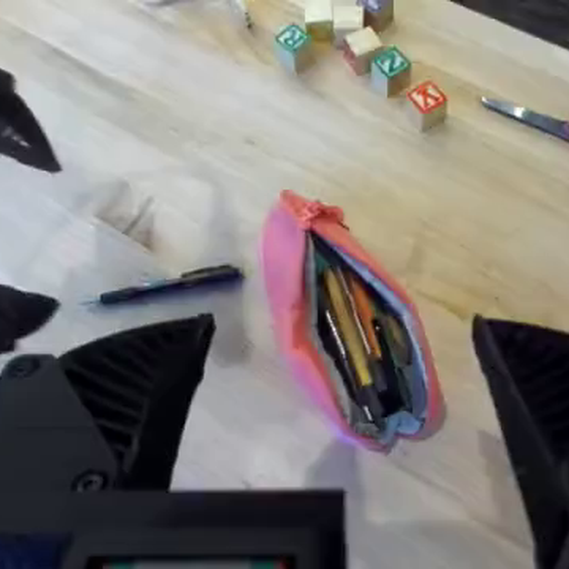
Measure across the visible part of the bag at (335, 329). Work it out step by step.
Physical size ≈ 10.2 cm
Opposite edges: (289, 366), (396, 282)
Size in the image = √((396 − 289)² + (366 − 282)²) = 136 px
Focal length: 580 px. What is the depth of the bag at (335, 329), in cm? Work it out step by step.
Distance = focal length × physical size ÷ size in the image = 580 × 10.2 ÷ 136 = 43.5 cm
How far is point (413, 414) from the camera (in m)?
0.434
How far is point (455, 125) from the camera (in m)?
0.578
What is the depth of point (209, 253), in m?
0.545
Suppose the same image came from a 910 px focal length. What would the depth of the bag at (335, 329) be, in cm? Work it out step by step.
Distance = focal length × physical size ÷ size in the image = 910 × 10.2 ÷ 136 = 68.2 cm
